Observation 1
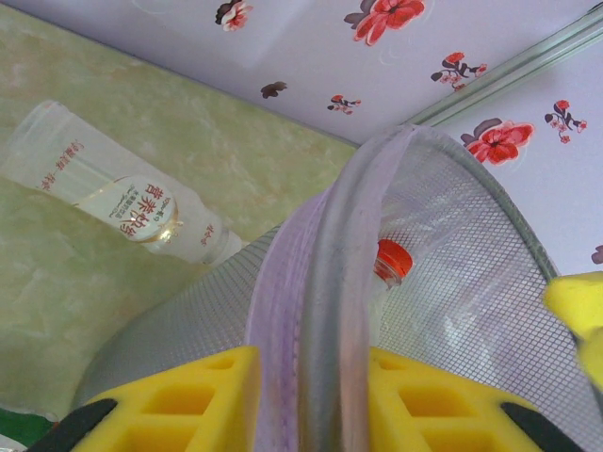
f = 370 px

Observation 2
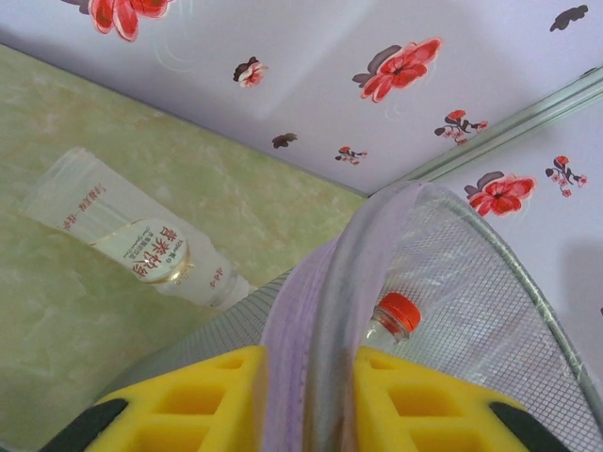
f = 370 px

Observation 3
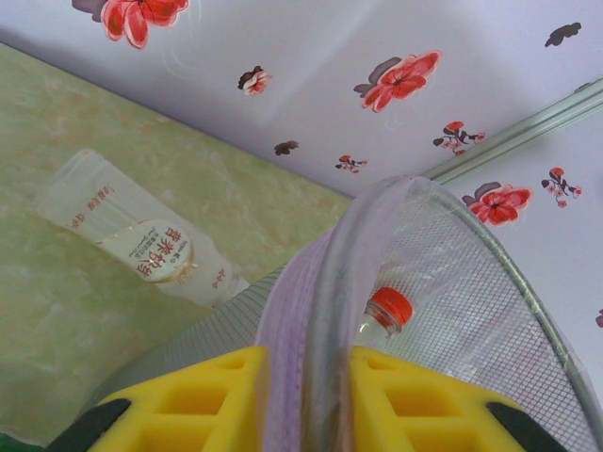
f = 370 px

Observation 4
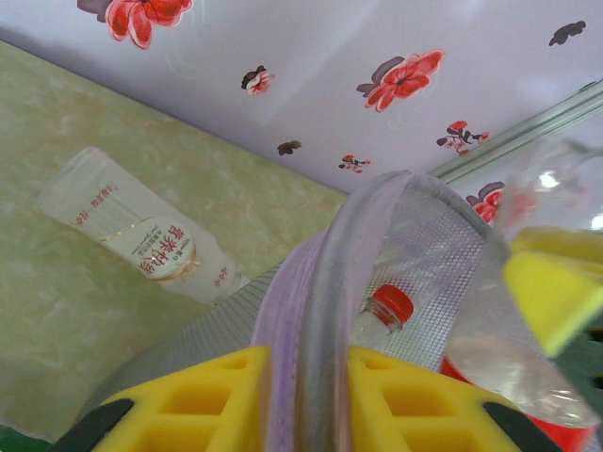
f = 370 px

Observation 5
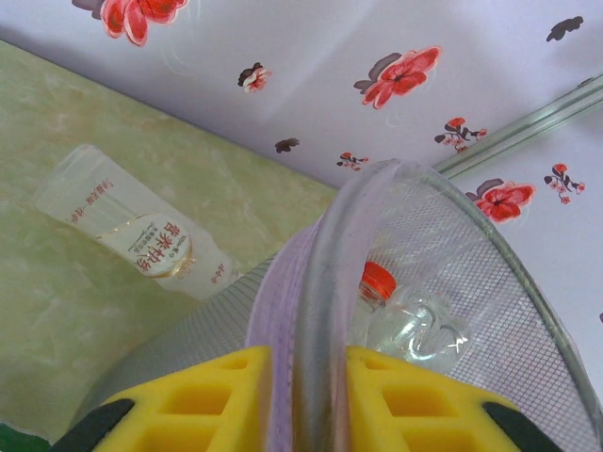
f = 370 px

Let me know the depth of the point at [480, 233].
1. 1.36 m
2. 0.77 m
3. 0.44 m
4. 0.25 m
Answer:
4. 0.25 m
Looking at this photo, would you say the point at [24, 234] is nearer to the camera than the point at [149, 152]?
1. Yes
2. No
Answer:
1. Yes
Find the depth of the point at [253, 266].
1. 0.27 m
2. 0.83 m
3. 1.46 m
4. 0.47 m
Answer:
4. 0.47 m
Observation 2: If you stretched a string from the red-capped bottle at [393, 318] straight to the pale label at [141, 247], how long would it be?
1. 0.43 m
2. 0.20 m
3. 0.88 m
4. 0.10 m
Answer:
2. 0.20 m
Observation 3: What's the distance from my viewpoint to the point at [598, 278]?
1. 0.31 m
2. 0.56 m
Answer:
2. 0.56 m
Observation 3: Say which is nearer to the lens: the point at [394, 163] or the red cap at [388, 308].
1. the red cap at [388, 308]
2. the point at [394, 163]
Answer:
1. the red cap at [388, 308]
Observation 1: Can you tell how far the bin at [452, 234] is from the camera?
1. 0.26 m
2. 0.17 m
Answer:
1. 0.26 m
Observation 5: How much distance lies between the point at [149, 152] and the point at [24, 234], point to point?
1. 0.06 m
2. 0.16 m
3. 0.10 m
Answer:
2. 0.16 m
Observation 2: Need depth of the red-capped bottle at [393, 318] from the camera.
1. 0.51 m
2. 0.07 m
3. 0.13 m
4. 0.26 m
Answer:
4. 0.26 m
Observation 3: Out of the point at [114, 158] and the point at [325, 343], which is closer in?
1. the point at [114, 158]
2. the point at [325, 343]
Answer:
2. the point at [325, 343]
